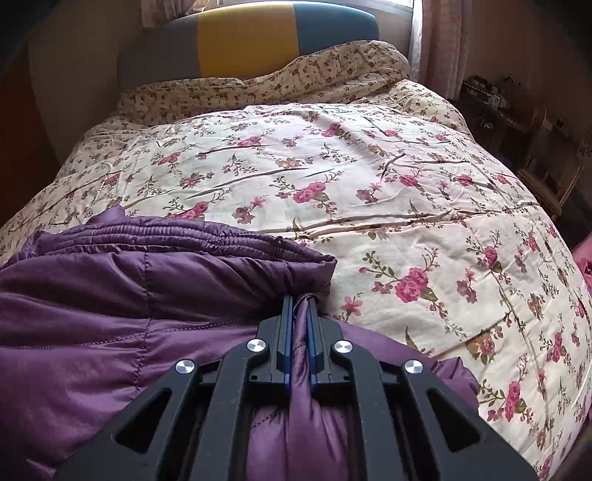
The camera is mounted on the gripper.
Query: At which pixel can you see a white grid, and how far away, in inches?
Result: can't see any white grid
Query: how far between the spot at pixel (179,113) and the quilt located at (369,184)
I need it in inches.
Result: 34.7in
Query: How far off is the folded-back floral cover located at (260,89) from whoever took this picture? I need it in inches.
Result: 27.1in
